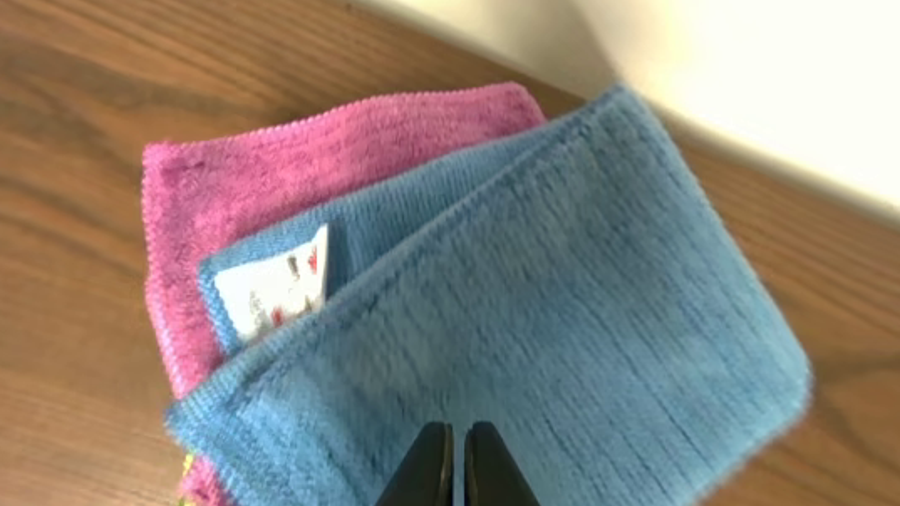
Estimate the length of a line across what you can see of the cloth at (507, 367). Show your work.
Real size ≈ 15.4 cm
Opposite edges: (224, 480), (752, 270)
Size in the image = √((752 − 224)² + (480 − 270)²) = 568 px
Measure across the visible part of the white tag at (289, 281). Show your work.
Real size ≈ 2.9 cm
Opposite edges: (226, 311), (325, 266)
Size in the image = √((325 − 226)² + (311 − 266)²) = 109 px
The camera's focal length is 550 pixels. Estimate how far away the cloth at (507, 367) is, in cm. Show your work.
Distance from the camera = focal length × real size / size in the image = 550 × 15.4 / 568 = 14.9 cm
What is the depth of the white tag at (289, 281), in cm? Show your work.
Distance from the camera = focal length × real size / size in the image = 550 × 2.9 / 109 = 14.6 cm
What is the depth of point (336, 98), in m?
0.266
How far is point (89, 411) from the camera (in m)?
0.225
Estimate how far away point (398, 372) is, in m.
0.133
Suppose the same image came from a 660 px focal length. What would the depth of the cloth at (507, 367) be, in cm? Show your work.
Distance from the camera = focal length × real size / size in the image = 660 × 15.4 / 568 = 17.9 cm
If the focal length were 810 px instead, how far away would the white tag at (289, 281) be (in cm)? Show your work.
Distance from the camera = focal length × real size / size in the image = 810 × 2.9 / 109 = 21.6 cm
